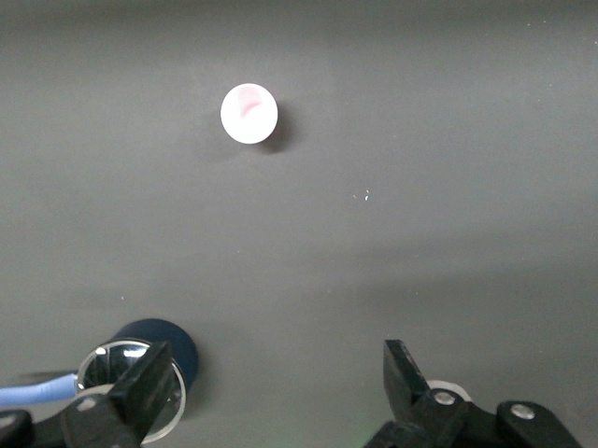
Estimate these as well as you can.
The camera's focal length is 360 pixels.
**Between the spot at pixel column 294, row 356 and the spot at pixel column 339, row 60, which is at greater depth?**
The spot at pixel column 294, row 356.

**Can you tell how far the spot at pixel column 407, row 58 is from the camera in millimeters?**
535 mm.

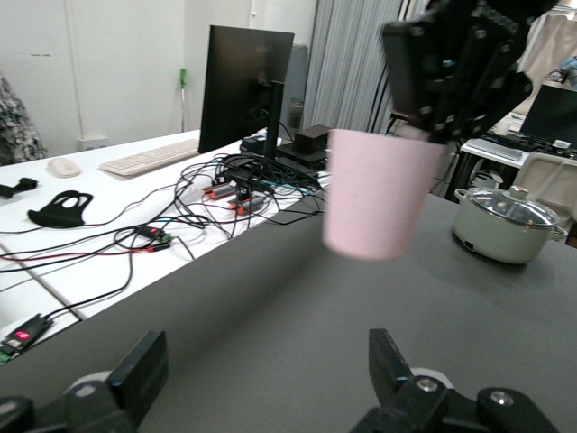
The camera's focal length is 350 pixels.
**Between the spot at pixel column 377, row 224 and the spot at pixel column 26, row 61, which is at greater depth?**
The spot at pixel column 26, row 61.

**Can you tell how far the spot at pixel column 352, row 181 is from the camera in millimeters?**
247 mm.

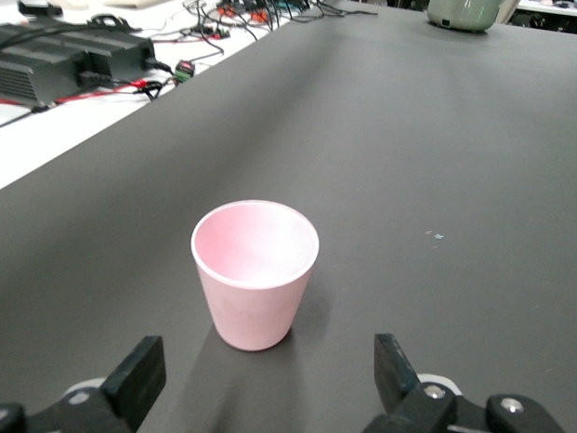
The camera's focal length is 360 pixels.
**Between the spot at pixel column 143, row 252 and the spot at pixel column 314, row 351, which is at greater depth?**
The spot at pixel column 143, row 252.

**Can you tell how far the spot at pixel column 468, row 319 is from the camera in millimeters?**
280 mm.

